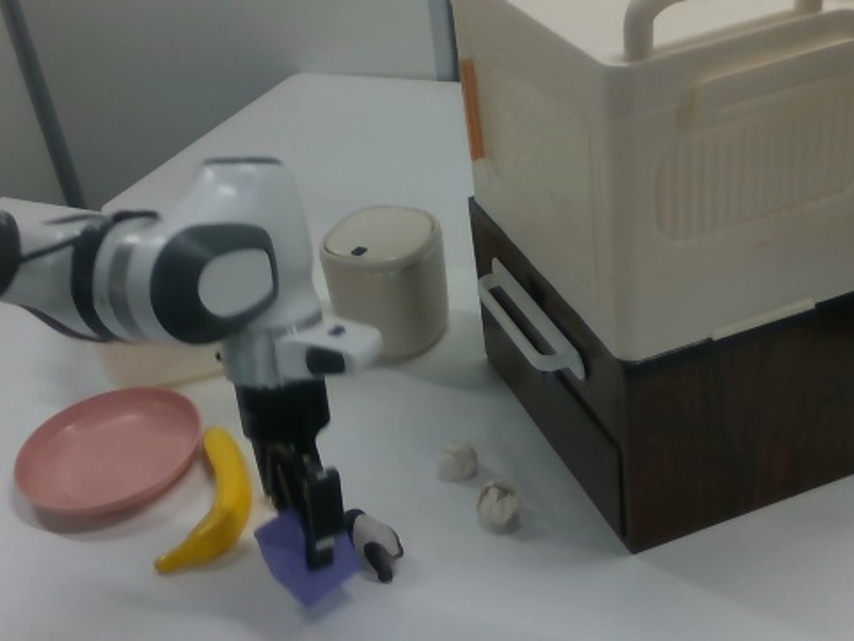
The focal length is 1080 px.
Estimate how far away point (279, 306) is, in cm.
83.9
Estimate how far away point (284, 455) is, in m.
0.89
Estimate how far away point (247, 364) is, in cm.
84.9
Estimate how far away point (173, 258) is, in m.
0.75
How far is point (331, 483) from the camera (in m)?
0.86
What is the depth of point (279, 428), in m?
0.87
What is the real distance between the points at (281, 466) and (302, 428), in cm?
4.3
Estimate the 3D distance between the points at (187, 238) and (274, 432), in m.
0.19
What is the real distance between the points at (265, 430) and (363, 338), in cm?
11.0
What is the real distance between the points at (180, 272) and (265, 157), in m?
0.13
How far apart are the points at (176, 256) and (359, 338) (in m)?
0.17
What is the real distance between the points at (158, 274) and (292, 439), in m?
0.20
